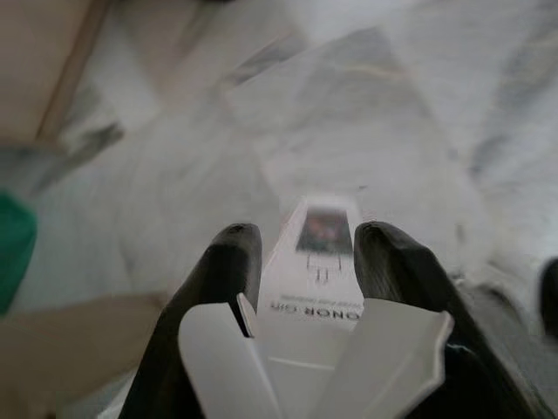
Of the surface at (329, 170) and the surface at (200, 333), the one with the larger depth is the surface at (329, 170).
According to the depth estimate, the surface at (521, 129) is 0.567 m from the camera.
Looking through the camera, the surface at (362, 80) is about 0.624 m away.
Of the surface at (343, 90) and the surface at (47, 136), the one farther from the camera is the surface at (47, 136).
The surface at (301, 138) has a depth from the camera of 0.655 m.
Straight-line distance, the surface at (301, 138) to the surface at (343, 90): 0.112 m.
